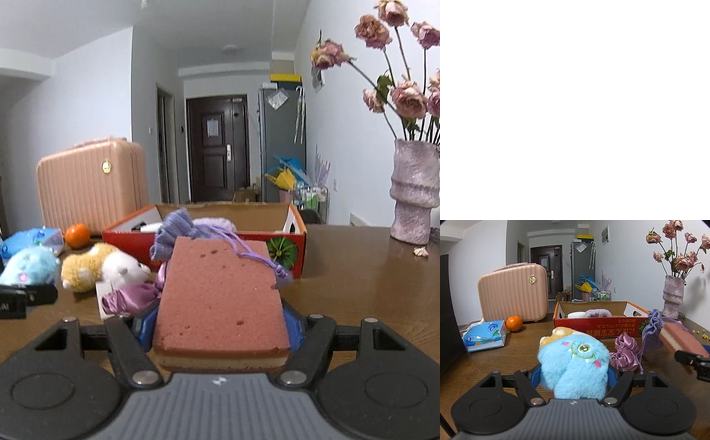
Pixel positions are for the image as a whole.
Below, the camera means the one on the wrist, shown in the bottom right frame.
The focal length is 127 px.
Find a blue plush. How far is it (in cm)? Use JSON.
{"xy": [574, 363], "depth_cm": 12.4}
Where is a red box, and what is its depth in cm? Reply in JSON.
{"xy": [600, 328], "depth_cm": 35.2}
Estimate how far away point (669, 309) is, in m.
0.556
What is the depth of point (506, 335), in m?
0.409
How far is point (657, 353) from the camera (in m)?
0.290
